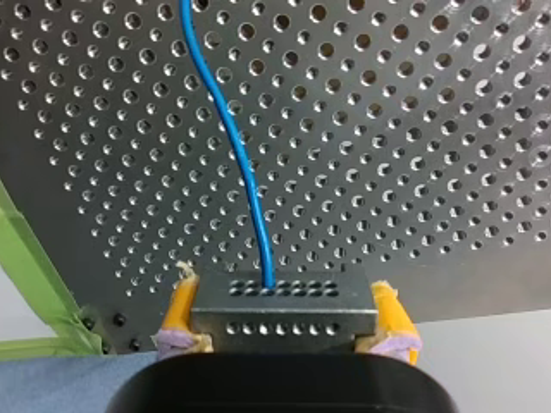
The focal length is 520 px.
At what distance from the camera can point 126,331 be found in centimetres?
43.4

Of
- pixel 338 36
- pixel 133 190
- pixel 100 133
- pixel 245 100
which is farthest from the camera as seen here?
pixel 133 190

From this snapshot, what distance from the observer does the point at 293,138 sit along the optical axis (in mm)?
322

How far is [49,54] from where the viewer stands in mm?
307

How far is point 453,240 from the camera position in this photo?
0.349 meters

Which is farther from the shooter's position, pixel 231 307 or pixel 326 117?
pixel 326 117

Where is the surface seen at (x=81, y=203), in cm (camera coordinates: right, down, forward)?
(-13.6, -0.2, 36.5)

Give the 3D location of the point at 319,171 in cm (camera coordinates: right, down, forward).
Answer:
(2.8, -2.2, 33.0)

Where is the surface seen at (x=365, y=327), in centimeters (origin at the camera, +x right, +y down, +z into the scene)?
(2.0, 2.7, 11.4)

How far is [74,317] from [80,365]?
122mm

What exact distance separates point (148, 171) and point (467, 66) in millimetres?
206

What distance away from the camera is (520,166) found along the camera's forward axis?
315mm

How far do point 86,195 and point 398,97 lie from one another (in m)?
0.219

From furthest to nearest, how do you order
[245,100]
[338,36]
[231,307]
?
[245,100] → [338,36] → [231,307]

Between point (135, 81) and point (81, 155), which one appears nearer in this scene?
point (135, 81)

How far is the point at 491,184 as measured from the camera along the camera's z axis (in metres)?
0.324

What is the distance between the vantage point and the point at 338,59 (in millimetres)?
290

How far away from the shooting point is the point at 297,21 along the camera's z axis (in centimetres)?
28.2

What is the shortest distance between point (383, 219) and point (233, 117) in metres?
0.120

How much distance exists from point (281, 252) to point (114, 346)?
183 mm

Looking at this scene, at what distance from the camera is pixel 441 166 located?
1.049 feet

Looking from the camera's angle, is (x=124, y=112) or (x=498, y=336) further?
(x=498, y=336)

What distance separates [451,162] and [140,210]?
0.210 metres
